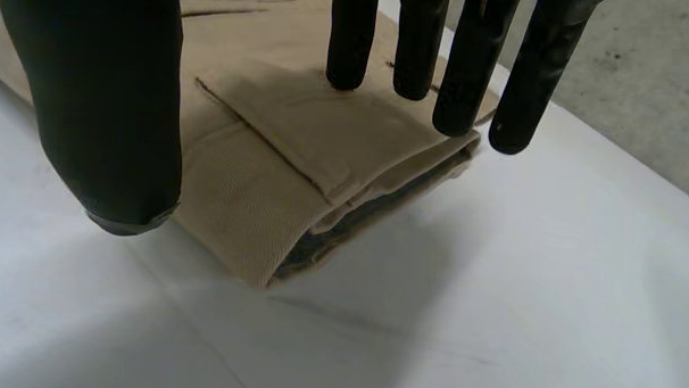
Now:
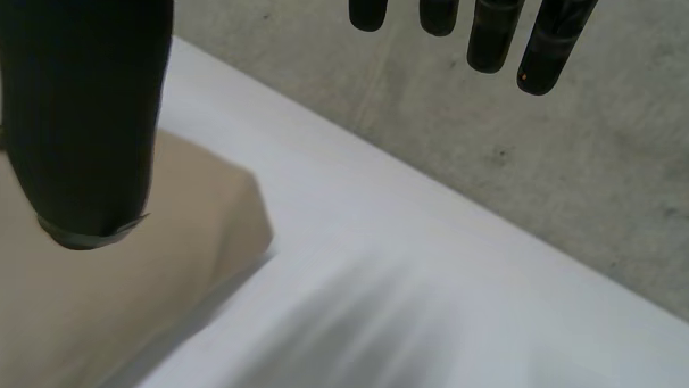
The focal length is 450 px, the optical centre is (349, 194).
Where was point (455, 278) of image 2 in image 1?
[557, 165]
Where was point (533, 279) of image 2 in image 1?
[639, 192]
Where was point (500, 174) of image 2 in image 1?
[609, 82]
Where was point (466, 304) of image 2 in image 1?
[571, 190]
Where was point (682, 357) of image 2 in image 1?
out of view
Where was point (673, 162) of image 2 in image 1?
out of view
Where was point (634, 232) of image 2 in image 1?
out of view
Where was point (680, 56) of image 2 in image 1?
out of view
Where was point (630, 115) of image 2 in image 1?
out of view
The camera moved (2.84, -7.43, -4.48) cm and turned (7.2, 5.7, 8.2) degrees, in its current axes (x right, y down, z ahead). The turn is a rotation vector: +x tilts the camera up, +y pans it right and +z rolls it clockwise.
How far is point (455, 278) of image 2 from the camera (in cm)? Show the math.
In image 1: (557, 165)
Lens distortion: small
With the camera's turn undone = (557, 165) rotated by (-7.2, -5.7, -8.2) degrees = (502, 196)
Parallax in y = 196 - 278 = -82 px
Pixels from centre = 196 - 194 = 2 px
Depth = (focal length · move down - pixels from centre · move ahead) / parallax = (450 · (-7.43) - 2 · (-4.48)) / (-82) = (-3343.5 - (-8.96)) / (-82) = -3334.54 / (-82) = 40.7 cm
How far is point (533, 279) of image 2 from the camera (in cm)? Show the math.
In image 1: (639, 192)
Lens distortion: small
With the camera's turn undone = (639, 192) rotated by (-7.2, -5.7, -8.2) degrees = (581, 211)
Parallax in y = 211 - 279 = -68 px
Pixels from centre = 211 - 194 = 17 px
Depth = (focal length · move down - pixels from centre · move ahead) / parallax = (450 · (-7.43) - 17 · (-4.48)) / (-68) = (-3343.5 - (-76.16)) / (-68) = -3267.34 / (-68) = 48.0 cm
